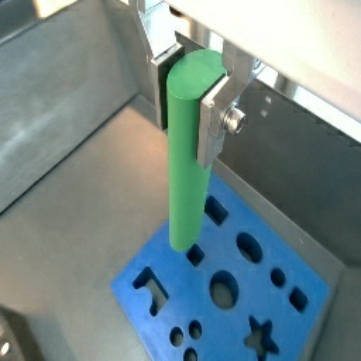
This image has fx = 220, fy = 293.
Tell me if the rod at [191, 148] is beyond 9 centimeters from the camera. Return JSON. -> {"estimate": true}
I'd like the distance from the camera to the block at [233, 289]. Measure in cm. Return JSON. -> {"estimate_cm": 34.4}
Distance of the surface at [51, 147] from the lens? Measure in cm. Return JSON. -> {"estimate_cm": 49.4}
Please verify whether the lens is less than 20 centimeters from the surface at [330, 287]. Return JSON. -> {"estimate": false}
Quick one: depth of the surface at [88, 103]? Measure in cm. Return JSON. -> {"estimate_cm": 54.1}
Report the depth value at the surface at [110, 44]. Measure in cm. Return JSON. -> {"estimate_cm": 57.4}
